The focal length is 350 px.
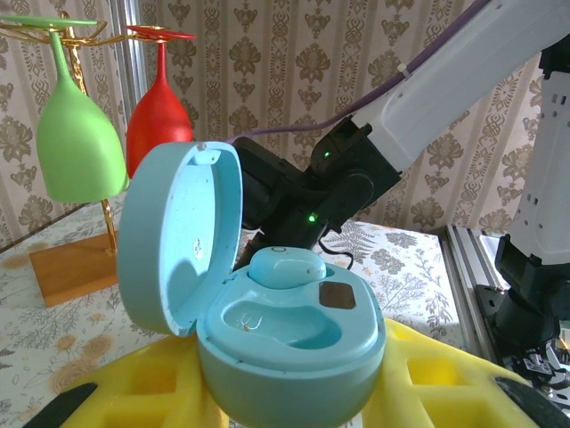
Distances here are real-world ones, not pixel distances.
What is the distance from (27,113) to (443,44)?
0.63 m

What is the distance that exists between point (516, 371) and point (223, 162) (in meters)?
0.47

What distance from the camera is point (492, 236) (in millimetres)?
713

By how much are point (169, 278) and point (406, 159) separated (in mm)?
270

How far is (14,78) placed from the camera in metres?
0.54

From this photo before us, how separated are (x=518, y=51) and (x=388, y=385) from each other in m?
0.31

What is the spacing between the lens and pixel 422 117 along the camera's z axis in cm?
29.2

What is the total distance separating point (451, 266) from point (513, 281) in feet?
0.66

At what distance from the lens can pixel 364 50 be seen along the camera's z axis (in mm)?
641

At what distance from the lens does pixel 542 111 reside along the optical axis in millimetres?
338

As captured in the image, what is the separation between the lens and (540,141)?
0.35m

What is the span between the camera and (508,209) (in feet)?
2.30

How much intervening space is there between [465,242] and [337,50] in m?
0.45

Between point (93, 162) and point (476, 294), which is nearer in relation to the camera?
point (93, 162)

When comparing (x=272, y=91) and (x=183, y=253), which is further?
(x=272, y=91)

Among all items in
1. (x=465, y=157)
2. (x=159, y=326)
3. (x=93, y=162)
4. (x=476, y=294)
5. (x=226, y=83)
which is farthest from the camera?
(x=226, y=83)

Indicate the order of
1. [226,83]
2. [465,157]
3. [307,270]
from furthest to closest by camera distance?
1. [226,83]
2. [465,157]
3. [307,270]

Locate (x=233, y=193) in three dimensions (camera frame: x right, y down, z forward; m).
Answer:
(-0.016, -0.006, 0.101)

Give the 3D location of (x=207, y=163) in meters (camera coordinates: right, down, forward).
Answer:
(-0.019, -0.012, 0.081)

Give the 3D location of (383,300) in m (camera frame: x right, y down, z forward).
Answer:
(0.142, 0.129, 0.516)

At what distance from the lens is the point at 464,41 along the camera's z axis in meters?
0.27

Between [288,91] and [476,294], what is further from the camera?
[288,91]

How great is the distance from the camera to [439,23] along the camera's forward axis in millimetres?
596
